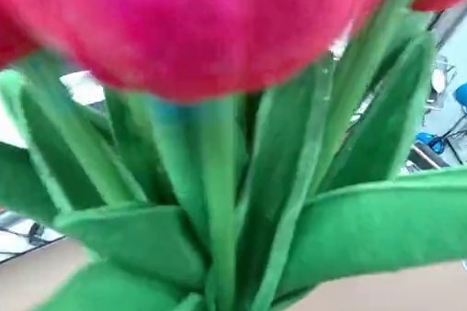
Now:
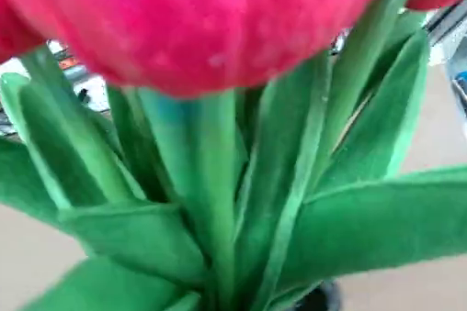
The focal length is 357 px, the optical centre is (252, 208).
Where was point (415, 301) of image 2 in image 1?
out of view
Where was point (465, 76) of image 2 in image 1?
[422, 138]
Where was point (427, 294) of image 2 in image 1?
out of view
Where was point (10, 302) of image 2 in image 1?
out of view
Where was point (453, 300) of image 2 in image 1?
out of view
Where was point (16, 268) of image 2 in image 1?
out of view
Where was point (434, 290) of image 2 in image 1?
out of view
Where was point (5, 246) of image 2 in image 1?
out of view
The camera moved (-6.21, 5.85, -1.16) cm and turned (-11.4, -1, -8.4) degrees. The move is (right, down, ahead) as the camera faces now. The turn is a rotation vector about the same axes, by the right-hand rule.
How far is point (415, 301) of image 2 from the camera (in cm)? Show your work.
Match in image 1: out of view, so can't triangulate
Depth ~ 68.5 cm
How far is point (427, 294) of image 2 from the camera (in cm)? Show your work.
Match in image 1: out of view, so can't triangulate
Depth ~ 68.9 cm
